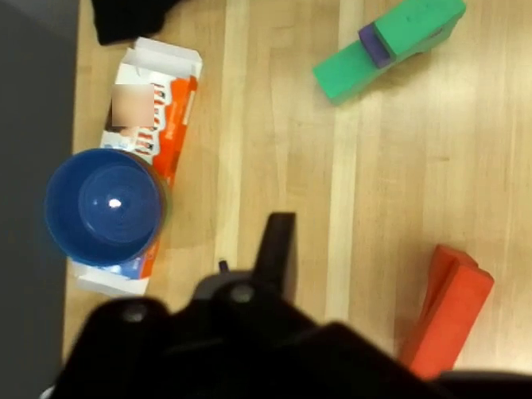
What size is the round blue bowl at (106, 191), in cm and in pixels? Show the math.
Actual span ≈ 12.0 cm
Edge pixels: (104, 149), (104, 265)
Span in the image = 265 − 149 = 116 px
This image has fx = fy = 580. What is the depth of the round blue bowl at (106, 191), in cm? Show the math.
Depth = focal length × actual span / span in the image = 580 × 12.0 / 116 = 60.0 cm
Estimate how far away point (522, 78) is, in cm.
65.0
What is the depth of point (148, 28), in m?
0.659
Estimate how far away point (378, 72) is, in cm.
57.3
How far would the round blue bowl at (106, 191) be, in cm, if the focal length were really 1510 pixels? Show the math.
Depth = focal length × actual span / span in the image = 1510 × 12.0 / 116 = 156.2 cm
